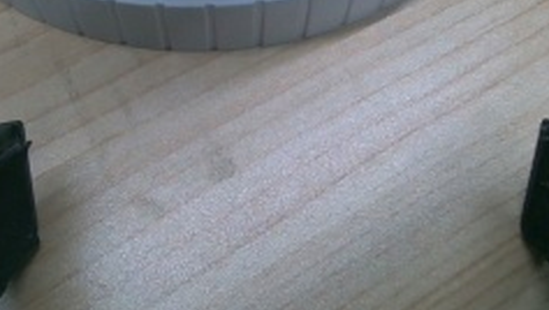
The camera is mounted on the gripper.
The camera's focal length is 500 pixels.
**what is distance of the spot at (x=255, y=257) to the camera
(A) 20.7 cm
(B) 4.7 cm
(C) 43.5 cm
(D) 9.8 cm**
(D) 9.8 cm

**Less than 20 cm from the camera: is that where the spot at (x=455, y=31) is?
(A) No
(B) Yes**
(B) Yes

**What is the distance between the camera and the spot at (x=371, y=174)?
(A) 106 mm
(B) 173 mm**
(A) 106 mm

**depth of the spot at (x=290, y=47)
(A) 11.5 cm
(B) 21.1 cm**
(A) 11.5 cm

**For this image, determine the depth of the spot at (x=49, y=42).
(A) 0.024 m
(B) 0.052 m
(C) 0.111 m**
(C) 0.111 m

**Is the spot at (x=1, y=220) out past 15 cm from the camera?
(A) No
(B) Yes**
(A) No

